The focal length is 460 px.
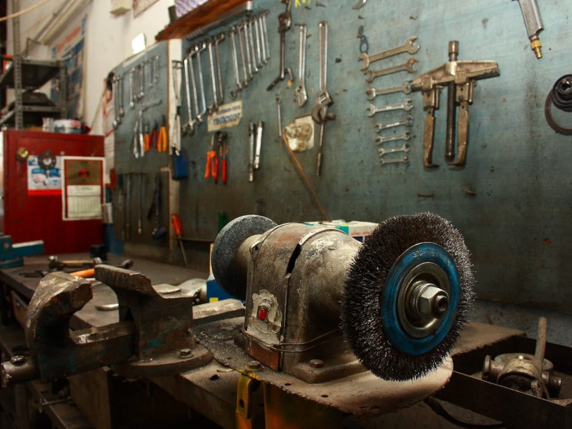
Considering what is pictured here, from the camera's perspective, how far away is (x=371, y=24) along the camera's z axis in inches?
61.8

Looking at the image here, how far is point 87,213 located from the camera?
3392mm

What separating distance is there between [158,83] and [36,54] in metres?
3.61

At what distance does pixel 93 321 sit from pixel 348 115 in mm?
1069

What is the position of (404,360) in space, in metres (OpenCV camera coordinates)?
(0.15, 0.18, 0.57)

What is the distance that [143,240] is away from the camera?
2.85 metres

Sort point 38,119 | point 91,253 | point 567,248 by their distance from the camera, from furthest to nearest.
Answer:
1. point 38,119
2. point 91,253
3. point 567,248

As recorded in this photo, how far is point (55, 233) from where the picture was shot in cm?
328

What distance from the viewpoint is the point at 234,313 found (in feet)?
3.51

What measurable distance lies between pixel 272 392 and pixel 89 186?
3157mm

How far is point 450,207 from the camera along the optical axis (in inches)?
54.7

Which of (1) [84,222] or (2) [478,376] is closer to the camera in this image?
(2) [478,376]

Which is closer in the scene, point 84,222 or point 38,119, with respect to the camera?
point 84,222

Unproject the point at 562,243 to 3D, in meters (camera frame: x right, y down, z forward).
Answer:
(0.70, 0.07, 1.17)

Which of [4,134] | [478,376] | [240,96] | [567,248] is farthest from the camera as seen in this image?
[4,134]

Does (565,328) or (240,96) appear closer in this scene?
(565,328)

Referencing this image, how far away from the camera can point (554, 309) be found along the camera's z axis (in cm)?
120

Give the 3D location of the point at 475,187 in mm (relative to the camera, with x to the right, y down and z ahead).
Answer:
(545, -77, 1329)

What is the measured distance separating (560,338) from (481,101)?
0.67 m

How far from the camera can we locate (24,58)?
3737 mm

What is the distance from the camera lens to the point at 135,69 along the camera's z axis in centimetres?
289

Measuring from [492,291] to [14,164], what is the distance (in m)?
3.08

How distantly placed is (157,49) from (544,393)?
8.42ft
